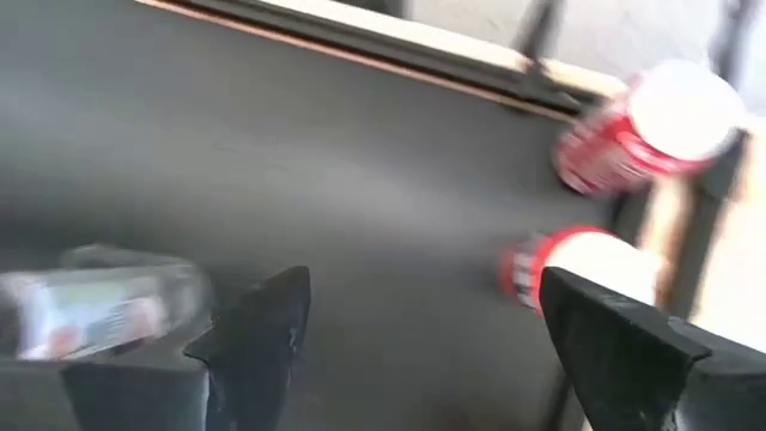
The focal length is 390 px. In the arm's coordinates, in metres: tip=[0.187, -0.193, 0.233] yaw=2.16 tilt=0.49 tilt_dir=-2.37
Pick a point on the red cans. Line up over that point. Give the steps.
Red cans: pixel (652, 126)
Where the gripper would land: (426, 271)
Offset right in the image ≈ 0.134 m
Offset up in the image ≈ 0.086 m
Image right, in the arm's axes = (cos(yaw), sin(yaw)) = (cos(2.16), sin(2.16)) = (-0.556, 0.831)
Image up, in the arm's axes = (-sin(yaw), cos(yaw)) = (-0.831, -0.556)
Move = offset right · image right + offset up · image up = 0.134 · (-0.556, 0.831) + 0.086 · (-0.831, -0.556) = (-0.146, 0.064) m
New position = tip + move = (0.187, -0.193) + (-0.146, 0.064) = (0.041, -0.129) m
Length of the move = √((-0.146)² + 0.064²) = 0.159 m
Lined up to begin with (within 0.02 m)? 0.159 ≥ 0.02, so no
